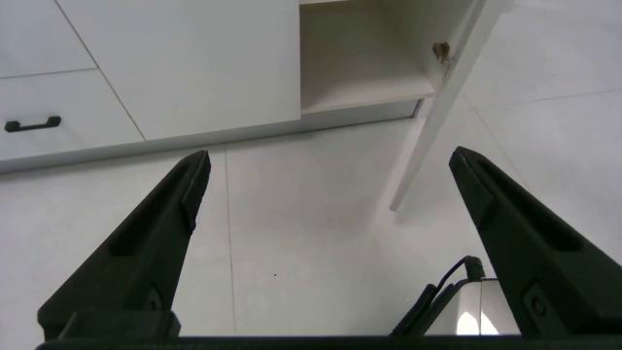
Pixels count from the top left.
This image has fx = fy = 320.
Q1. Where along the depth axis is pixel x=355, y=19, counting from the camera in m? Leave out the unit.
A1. 1.004

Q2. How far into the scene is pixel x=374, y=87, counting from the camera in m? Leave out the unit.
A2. 0.809

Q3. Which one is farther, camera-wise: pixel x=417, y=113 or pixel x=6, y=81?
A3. pixel x=417, y=113

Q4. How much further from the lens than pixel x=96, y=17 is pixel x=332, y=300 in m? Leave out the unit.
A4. 0.147

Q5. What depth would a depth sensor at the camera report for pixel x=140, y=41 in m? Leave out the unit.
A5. 0.531

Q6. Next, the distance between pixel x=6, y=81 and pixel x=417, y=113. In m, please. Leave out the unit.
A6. 0.914

